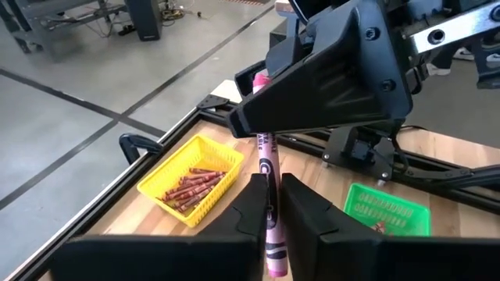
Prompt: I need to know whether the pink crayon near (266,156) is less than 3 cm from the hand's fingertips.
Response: Yes.

